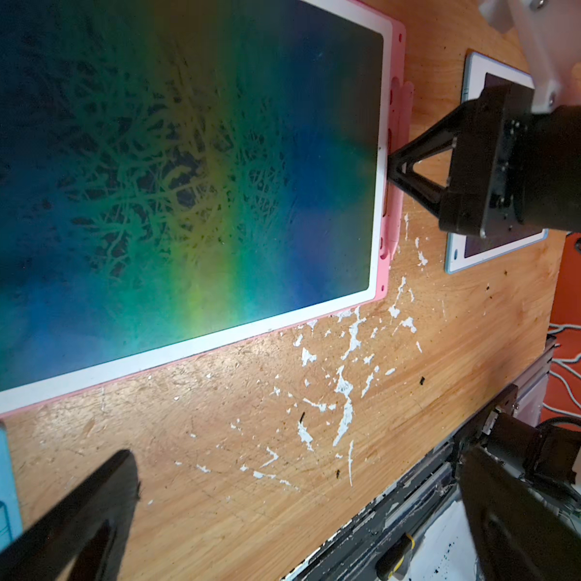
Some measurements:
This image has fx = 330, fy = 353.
What's the approach distance from the fingertips to the tablet at pixel (x=132, y=176) (inches)? Round it. Reply in plain English.
Still 3 in.
Is the stylus at pixel (x=403, y=114) inside 4.4 in of the manipulator's finger tips? Return a boolean.
false
Using the camera on the wrist, should the hand be nudged up or down to point right at the tablet at pixel (x=132, y=176)? Reply in plain English.
Go up to aim at the tablet at pixel (x=132, y=176).
Is the tablet at pixel (x=132, y=176) leftward or rightward of the gripper? Reply in plain English.
left
